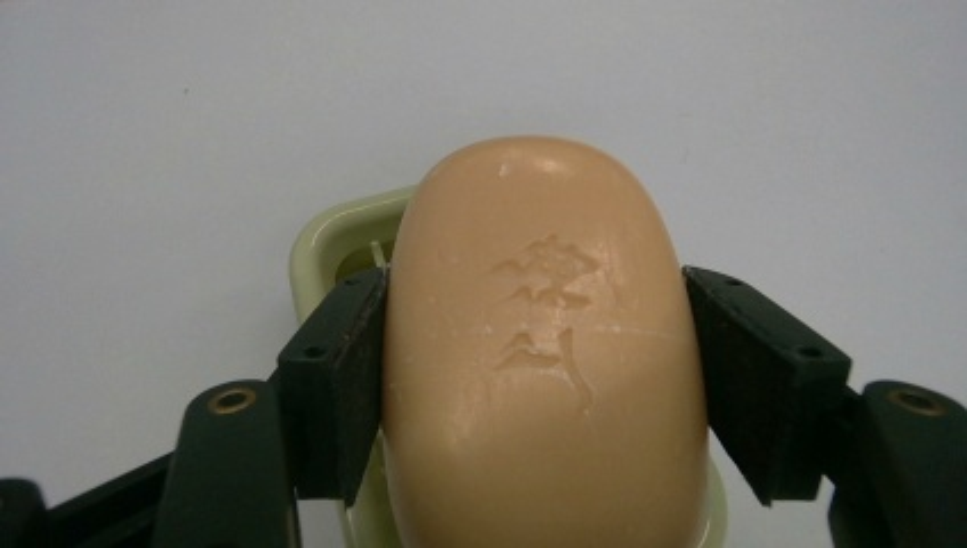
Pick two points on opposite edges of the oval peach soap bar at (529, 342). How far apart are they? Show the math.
Real size ≈ 5.1 cm
Opposite edges: (386, 342), (694, 342)
Size in the image = 694 - 386 = 308 px
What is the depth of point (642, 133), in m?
0.210
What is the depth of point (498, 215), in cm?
8.4
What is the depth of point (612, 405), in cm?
7.1
